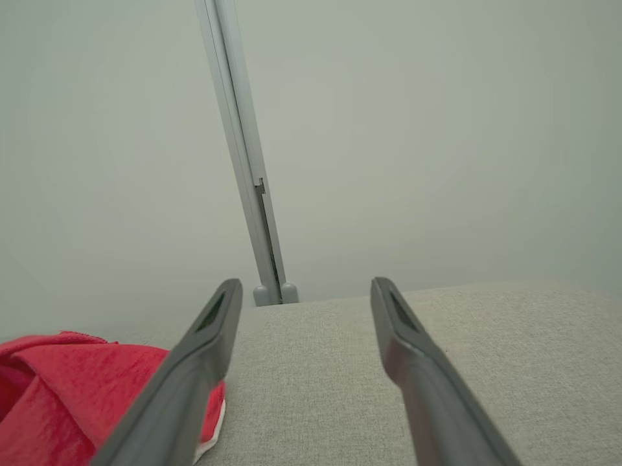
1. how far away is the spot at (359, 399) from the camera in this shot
273 mm
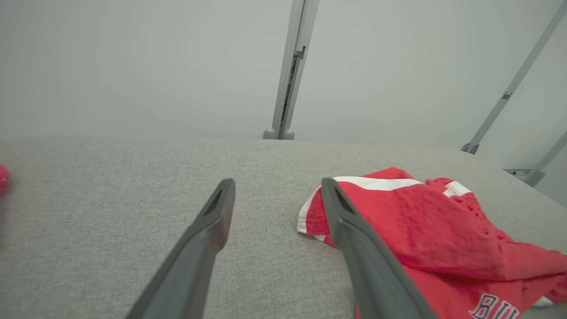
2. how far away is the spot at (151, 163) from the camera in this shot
284 mm
